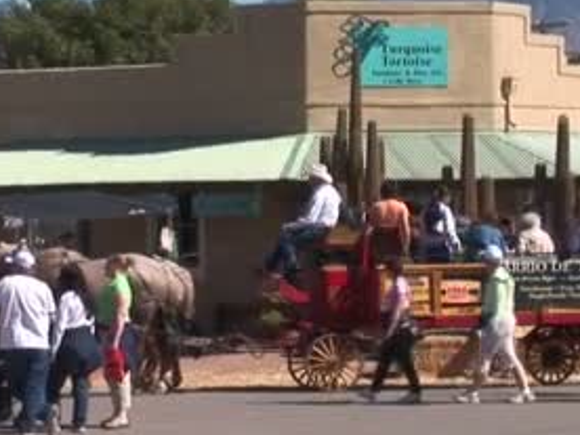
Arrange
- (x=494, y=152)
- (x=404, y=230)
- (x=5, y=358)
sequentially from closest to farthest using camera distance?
(x=5, y=358), (x=404, y=230), (x=494, y=152)

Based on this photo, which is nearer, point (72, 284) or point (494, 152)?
point (72, 284)

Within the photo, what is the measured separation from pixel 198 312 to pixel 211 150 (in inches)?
114

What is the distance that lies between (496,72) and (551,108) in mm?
1735

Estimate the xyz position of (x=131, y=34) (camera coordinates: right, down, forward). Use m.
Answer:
(-5.18, -5.97, 75.58)

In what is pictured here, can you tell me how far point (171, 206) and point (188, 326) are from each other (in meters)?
9.08

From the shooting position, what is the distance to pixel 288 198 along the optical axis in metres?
39.7

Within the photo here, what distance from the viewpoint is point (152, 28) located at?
7524 centimetres

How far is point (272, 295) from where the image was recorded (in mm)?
27302

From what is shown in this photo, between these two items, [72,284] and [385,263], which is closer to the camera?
[72,284]

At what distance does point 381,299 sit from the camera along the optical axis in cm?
2616

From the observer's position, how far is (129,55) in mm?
74130

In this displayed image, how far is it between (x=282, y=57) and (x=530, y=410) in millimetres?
18400

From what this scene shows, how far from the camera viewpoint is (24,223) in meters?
35.9

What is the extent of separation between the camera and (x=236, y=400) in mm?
25726

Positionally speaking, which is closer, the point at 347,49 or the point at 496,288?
the point at 496,288

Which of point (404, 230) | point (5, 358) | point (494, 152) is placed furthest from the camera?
point (494, 152)

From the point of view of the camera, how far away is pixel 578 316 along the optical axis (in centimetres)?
2671

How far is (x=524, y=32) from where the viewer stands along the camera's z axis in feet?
136

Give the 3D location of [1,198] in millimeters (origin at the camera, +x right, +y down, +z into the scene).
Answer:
(-4643, -303, 37247)

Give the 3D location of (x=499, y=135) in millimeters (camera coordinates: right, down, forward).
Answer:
(3684, -1446, 40498)

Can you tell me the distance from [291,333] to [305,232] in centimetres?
120

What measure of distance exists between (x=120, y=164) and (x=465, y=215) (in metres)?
9.46
